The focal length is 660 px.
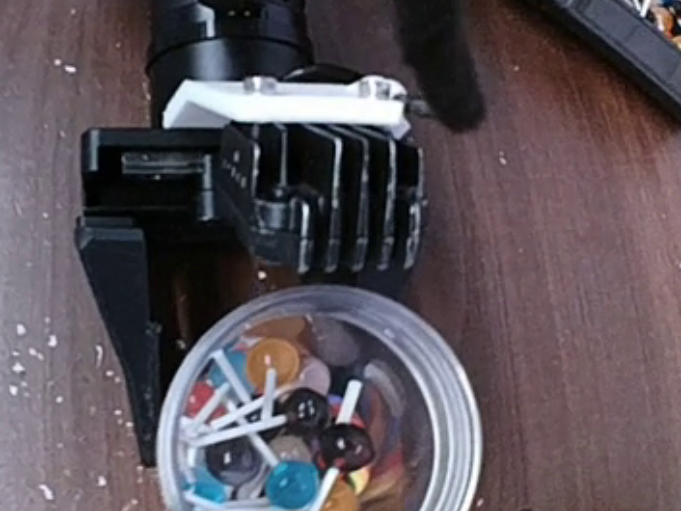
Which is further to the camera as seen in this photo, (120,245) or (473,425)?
(120,245)

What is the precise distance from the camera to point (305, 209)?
0.111m

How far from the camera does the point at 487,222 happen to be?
0.284 meters

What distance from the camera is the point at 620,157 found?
31.5 cm

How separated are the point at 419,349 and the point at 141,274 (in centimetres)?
8.3

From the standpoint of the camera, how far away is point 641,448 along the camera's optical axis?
272 mm

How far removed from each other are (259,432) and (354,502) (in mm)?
33

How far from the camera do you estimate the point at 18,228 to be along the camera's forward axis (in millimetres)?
235

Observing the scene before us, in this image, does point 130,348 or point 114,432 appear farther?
point 114,432

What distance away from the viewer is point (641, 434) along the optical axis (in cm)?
27.4

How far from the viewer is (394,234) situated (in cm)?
12.1

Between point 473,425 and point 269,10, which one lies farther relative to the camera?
point 269,10

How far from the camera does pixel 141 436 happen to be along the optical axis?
0.184 m

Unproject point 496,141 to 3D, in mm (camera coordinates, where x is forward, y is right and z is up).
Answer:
(298, 74, 52)

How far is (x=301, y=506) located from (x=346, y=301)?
6.7 centimetres

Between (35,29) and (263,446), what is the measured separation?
0.213m

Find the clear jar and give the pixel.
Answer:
[438,405]

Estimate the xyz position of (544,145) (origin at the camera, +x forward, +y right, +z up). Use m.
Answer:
(0.304, 0.100, 0.051)
